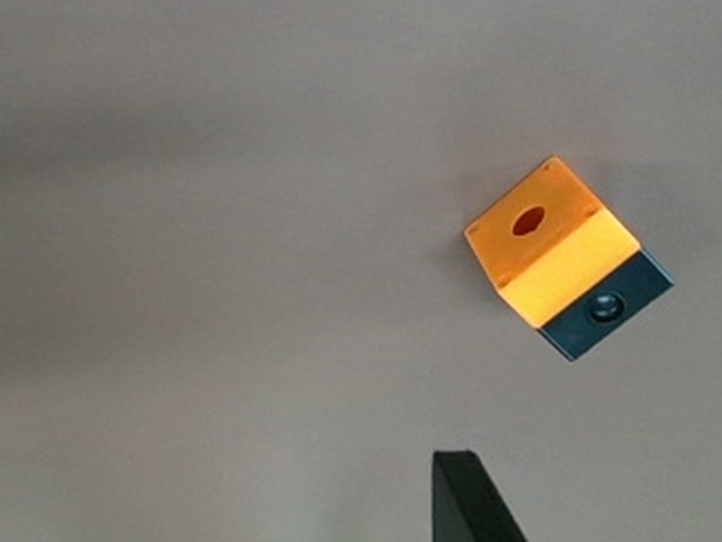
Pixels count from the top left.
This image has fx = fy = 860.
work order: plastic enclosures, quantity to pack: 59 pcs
I need the approach-axis distance from the fingertips to the orange block at 554,249. Measure in cm. Answer in JSON.
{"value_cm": 27.8}
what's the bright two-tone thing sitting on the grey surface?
a small plastic box with a hole in it
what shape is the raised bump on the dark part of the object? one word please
round
Quick one: lateral offset from the jaws to the orange block at 554,249, in cm? Answer in JSON. Use signs: + is left.
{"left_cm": -17.8}
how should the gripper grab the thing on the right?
squeeze two opposite sides gently
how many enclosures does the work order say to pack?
59 pcs
